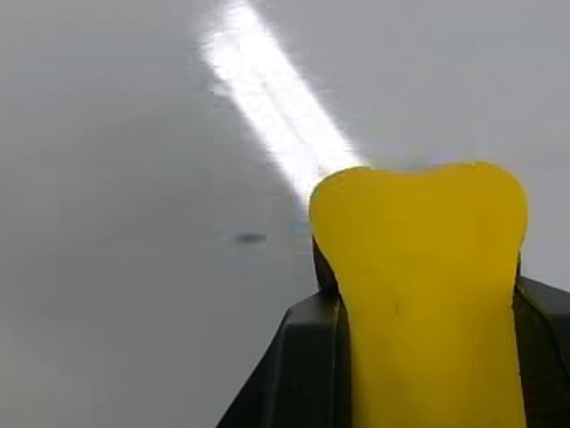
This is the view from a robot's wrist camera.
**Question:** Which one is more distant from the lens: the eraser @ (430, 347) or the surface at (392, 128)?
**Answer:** Looks like the surface at (392, 128).

